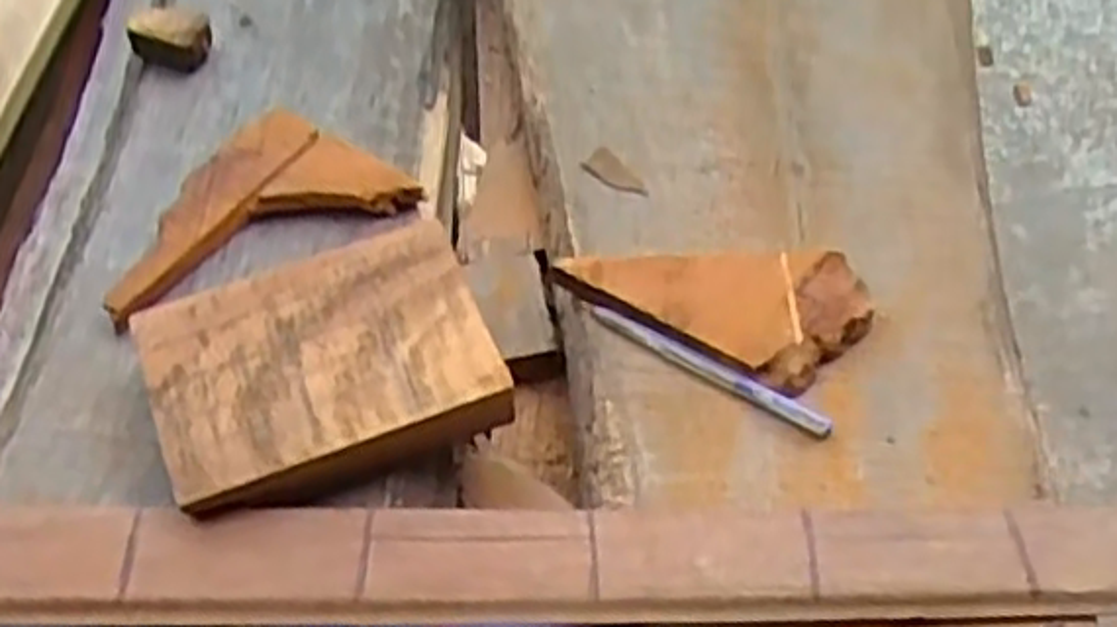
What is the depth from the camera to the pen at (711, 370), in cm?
57.9
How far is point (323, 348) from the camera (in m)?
0.523
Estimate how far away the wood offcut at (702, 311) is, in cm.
59.3
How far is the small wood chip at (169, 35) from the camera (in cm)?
66.7
